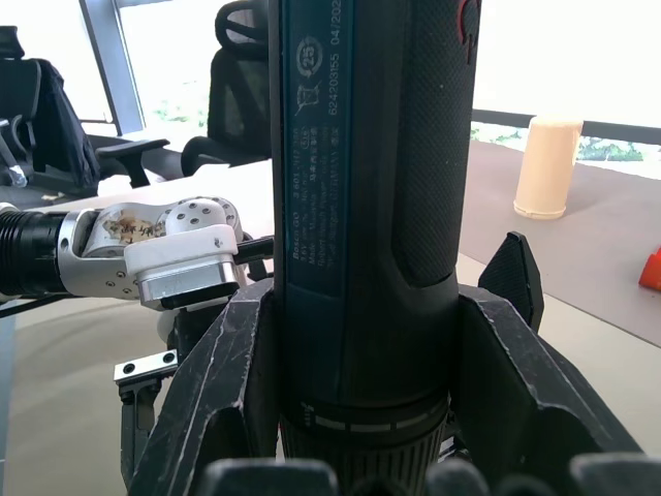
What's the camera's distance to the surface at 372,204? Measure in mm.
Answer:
63mm
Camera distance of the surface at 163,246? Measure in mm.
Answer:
169mm
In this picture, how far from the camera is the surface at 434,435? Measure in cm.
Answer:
7.8cm
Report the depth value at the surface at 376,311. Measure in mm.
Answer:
67mm
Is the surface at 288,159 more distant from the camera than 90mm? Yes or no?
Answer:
no
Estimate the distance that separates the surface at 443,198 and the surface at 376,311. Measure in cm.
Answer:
2.2cm
